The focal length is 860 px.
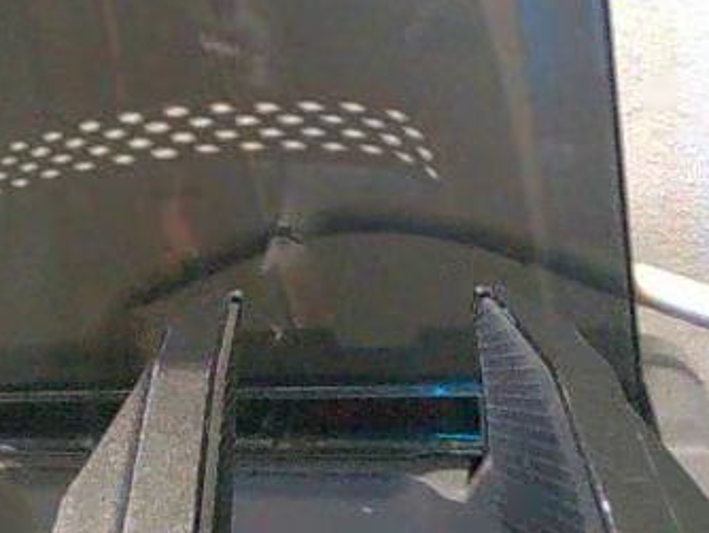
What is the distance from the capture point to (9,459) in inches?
19.29

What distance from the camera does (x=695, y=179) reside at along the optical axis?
0.57 m

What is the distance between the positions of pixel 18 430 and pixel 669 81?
0.46 m

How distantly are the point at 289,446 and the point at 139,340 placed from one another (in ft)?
0.37

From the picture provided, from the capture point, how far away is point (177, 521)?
0.240ft

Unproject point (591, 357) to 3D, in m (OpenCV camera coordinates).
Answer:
(0.025, 0.010, 0.095)

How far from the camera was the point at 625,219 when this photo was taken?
0.39 meters

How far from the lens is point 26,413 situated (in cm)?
49.5

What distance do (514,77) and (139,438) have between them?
33.7 centimetres

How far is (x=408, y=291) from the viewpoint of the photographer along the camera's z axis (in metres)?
0.43

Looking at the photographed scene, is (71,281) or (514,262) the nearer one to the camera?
(514,262)

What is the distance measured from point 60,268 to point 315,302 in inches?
6.24

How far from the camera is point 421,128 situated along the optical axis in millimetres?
409

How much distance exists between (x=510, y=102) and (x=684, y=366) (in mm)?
160

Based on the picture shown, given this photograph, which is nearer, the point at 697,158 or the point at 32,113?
the point at 32,113

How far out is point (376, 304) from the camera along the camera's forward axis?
0.43 metres

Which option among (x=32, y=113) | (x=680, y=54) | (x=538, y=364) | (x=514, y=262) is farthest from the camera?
(x=680, y=54)

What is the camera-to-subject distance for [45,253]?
488 millimetres

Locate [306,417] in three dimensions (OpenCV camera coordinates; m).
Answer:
(-0.025, 0.076, 0.436)

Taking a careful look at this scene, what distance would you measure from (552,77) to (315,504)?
0.23 meters

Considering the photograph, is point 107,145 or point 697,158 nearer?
point 107,145

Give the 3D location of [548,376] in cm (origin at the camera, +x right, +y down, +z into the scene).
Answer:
(2.0, 1.1, 9.0)

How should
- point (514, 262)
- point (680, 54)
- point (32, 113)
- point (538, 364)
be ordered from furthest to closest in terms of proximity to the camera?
point (680, 54) > point (32, 113) > point (514, 262) > point (538, 364)
